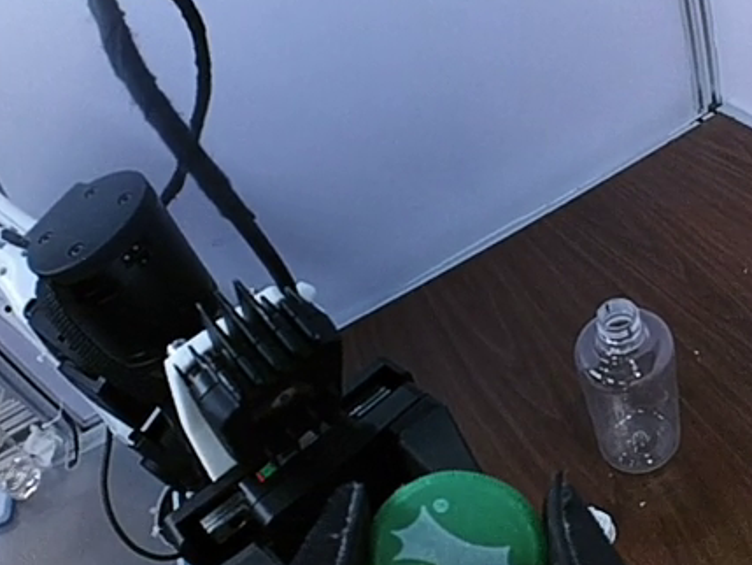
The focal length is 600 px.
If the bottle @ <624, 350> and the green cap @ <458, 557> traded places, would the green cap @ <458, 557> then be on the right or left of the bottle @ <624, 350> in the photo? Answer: Right
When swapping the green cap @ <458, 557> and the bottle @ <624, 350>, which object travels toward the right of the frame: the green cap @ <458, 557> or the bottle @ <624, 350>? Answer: The green cap
